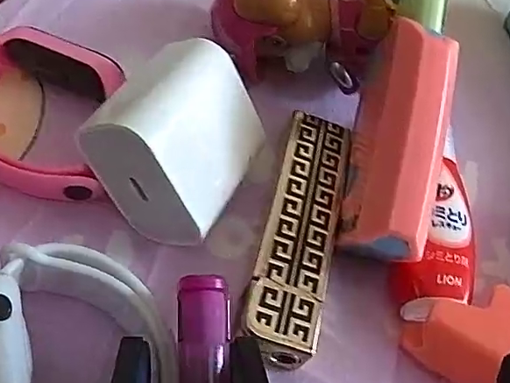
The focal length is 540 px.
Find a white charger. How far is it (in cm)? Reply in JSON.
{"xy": [175, 139], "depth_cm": 13.1}
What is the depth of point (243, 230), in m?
0.159
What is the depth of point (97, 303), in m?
0.139
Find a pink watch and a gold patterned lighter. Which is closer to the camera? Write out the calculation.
Pink watch: at (35, 122), depth ≈ 17.0 cm
Gold patterned lighter: at (293, 236), depth ≈ 14.6 cm
Comparison: 14.6 < 17.0
Closer to the camera: gold patterned lighter
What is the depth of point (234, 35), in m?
0.172
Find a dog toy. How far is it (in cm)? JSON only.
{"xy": [289, 17], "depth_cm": 16.0}
